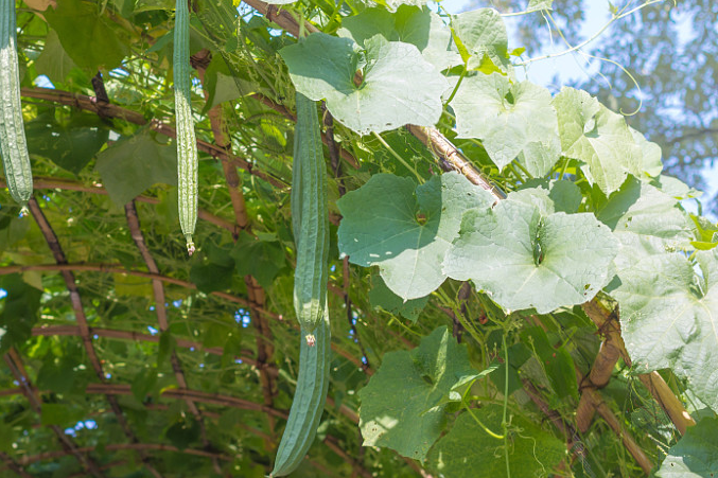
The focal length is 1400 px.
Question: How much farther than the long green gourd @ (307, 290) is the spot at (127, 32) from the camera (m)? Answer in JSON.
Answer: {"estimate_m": 0.65}

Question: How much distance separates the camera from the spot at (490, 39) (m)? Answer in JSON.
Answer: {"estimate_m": 1.88}

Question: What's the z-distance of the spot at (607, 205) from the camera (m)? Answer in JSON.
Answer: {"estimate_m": 1.85}

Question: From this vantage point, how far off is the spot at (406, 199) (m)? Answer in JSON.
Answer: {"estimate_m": 1.74}

